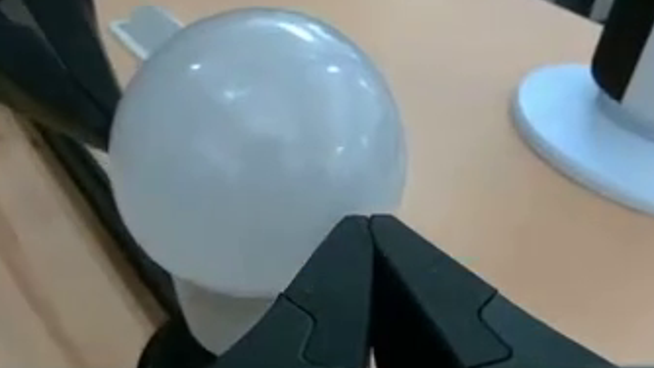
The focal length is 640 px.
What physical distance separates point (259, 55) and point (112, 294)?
1.137 feet

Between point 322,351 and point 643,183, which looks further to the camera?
point 643,183

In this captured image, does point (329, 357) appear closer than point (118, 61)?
Yes

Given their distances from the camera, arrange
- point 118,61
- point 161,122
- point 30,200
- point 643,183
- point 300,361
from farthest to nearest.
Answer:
1. point 118,61
2. point 643,183
3. point 30,200
4. point 161,122
5. point 300,361

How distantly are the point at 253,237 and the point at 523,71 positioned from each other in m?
0.738

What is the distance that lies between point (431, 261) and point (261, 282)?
5.9cm

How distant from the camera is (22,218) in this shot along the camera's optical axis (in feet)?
1.592

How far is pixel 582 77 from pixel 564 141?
0.495ft

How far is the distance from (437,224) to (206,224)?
426mm

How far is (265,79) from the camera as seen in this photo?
133mm

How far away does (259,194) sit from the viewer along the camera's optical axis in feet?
0.431

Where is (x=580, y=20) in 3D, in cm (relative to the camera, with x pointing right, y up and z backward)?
(39.3, 25.4, -98.1)

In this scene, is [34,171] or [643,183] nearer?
[34,171]

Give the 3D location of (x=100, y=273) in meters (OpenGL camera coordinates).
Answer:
(-0.159, -0.062, -0.455)

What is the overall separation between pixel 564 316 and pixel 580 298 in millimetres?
25

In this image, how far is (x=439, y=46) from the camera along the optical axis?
0.835 m

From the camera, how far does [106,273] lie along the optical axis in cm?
45.5

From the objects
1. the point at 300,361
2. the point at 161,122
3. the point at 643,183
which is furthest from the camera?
the point at 643,183

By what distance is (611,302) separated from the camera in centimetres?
49.4

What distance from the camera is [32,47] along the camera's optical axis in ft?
0.467

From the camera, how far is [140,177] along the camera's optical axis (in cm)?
13.4

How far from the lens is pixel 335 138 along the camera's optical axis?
0.133 meters

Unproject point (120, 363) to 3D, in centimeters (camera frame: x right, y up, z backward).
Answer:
(-12.6, -10.9, -39.9)
